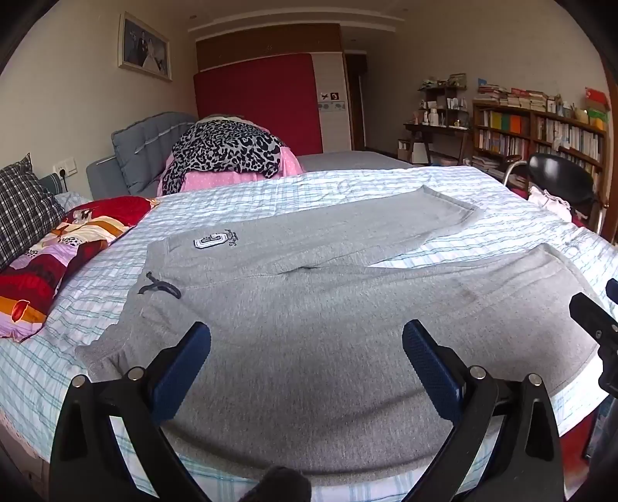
depth of the point at (141, 176) = 1126 mm
viewer distance to the point at (393, 139) = 3859 mm
range the point at (141, 176) to the point at (393, 139) = 4149 mm
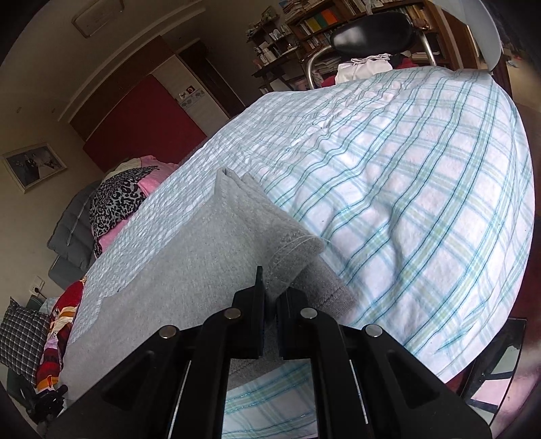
depth of the point at (184, 113) = 2961 mm
viewer distance to the point at (217, 48) = 3357 mm
range the point at (217, 48) to the point at (149, 128) = 2519 mm
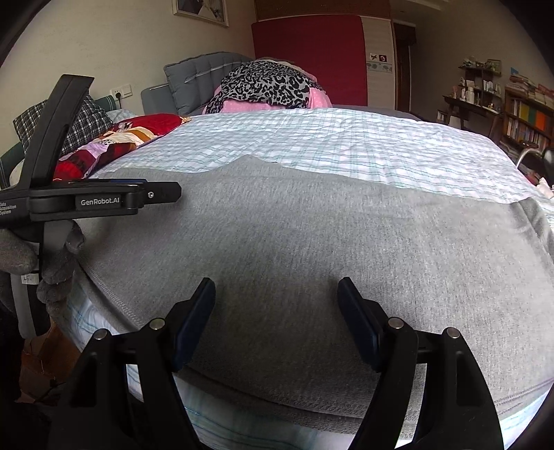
depth of the point at (238, 198) = 204 mm
viewer distance to the point at (244, 282) = 132 mm
range the point at (199, 194) to the point at (238, 198) = 48 mm
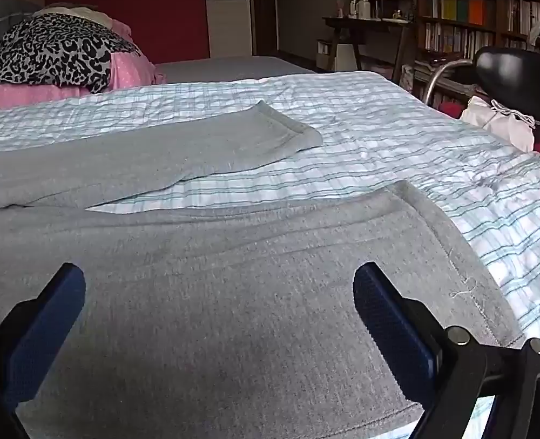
depth of the point at (432, 168) = 413 mm
viewer distance to the point at (380, 25) = 2343 mm
range the point at (166, 262) to the point at (371, 41) = 3623 mm
